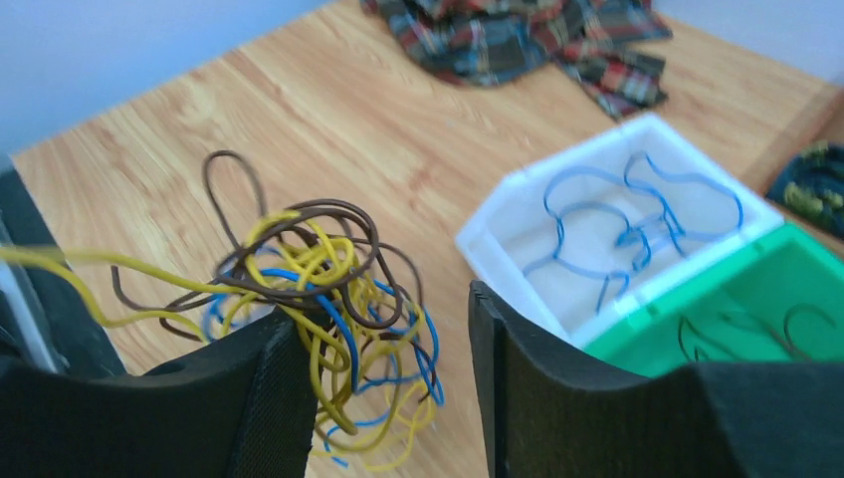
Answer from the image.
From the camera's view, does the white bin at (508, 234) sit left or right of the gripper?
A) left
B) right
B
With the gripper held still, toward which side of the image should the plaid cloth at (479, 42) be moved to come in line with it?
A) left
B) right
A
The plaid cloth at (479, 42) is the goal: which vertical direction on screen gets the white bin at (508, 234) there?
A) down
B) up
B
